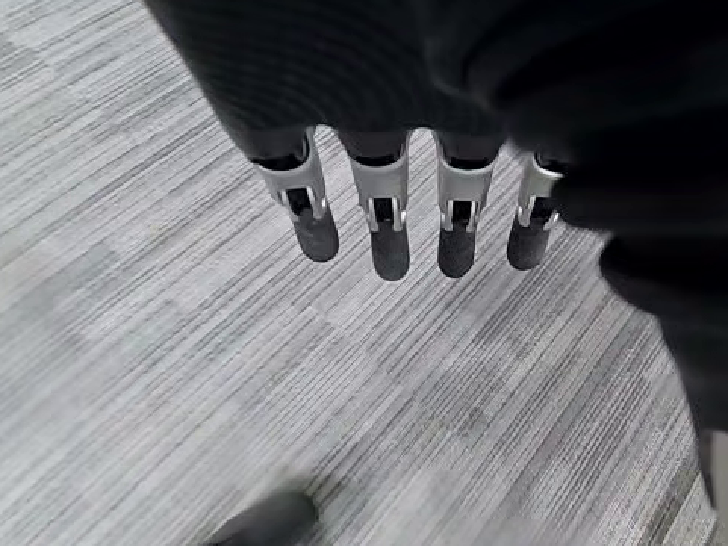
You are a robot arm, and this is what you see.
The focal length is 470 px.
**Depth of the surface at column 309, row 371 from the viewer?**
56.2 centimeters

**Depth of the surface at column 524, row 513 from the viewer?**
52.4 centimeters

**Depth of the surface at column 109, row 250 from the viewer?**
57.9 centimeters

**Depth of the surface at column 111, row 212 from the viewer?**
59.5 centimeters

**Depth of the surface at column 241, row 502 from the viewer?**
50.5 centimeters

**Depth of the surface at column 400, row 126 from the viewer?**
9.0 centimeters

